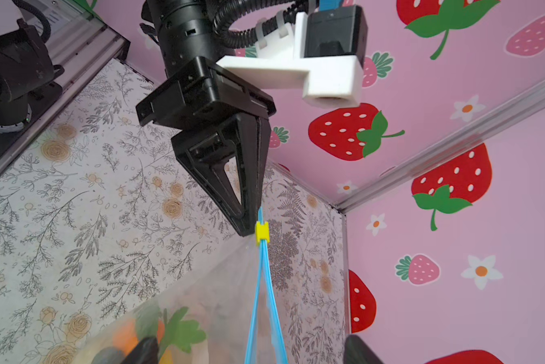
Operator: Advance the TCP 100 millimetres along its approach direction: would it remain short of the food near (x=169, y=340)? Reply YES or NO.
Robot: YES
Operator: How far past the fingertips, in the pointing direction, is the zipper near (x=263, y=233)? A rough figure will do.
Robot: 90 millimetres
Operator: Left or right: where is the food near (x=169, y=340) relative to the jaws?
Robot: left
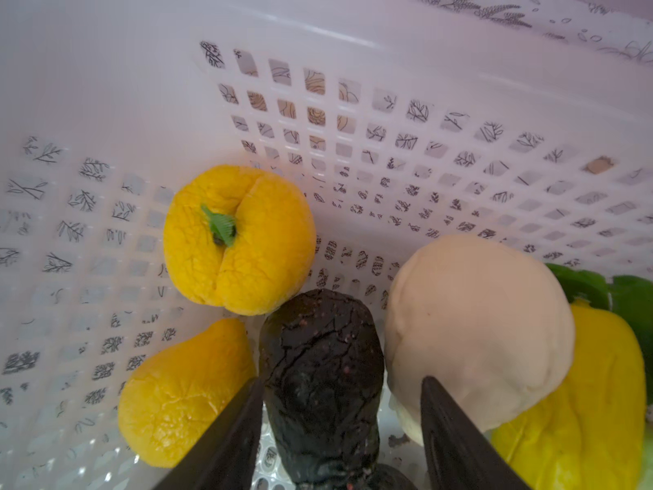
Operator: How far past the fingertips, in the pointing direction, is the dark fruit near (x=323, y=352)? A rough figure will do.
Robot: 14 millimetres
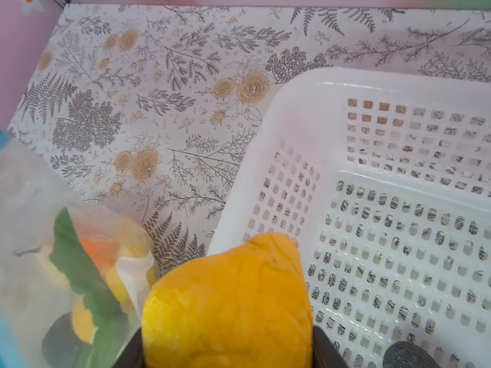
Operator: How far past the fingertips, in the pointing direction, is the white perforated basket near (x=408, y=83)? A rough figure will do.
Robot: 131 millimetres
